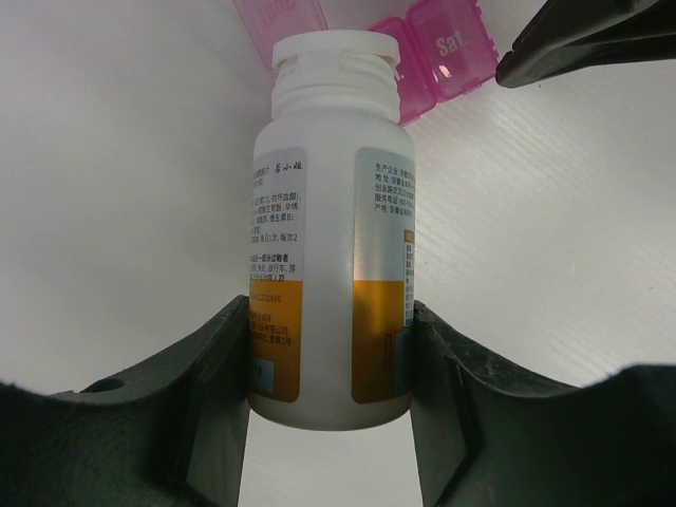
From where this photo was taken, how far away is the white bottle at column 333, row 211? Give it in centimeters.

10.5 cm.

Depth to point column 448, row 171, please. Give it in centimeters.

19.5 cm.

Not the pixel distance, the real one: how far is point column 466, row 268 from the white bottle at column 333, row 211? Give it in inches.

4.7 in.

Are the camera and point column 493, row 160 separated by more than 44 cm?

No.

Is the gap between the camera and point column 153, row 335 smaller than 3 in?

No.

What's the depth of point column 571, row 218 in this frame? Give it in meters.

0.203 m.

